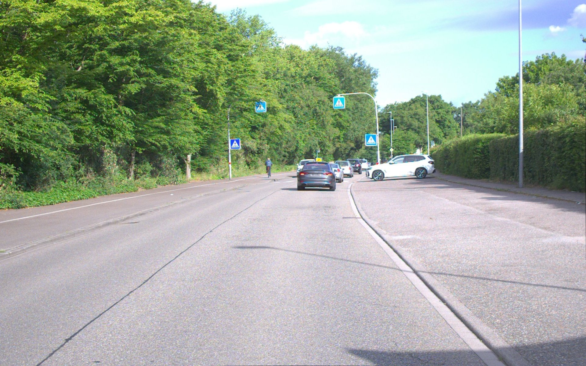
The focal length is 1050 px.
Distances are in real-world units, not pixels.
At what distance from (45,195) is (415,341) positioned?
28510 mm

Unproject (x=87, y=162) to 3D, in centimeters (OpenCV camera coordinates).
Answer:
(-894, -74, 4585)

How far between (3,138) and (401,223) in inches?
610

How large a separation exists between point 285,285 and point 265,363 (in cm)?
484

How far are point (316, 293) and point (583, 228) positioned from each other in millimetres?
8947

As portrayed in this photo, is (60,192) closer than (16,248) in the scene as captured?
No

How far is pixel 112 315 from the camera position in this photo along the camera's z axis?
10510 mm

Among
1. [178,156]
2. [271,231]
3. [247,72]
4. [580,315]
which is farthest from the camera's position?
[247,72]

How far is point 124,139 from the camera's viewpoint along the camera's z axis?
173 feet

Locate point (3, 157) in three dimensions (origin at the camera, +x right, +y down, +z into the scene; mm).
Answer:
(-9841, -727, 35828)

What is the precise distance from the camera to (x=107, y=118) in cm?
4627

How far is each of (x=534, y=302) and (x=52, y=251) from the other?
1141 centimetres

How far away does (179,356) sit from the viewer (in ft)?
27.7

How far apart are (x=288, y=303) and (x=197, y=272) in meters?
3.34

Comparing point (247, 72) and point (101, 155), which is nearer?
point (101, 155)

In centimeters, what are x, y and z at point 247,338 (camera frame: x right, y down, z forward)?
(-38, 138, 914)

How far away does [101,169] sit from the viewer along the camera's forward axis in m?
48.8

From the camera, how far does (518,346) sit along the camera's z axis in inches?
338

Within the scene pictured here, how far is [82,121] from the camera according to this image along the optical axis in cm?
4198

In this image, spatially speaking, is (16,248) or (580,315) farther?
(16,248)

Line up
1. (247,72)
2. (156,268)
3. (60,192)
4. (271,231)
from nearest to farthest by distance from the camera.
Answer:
(156,268) < (271,231) < (60,192) < (247,72)

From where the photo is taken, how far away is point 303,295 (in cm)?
1180

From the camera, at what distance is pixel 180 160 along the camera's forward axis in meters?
70.3
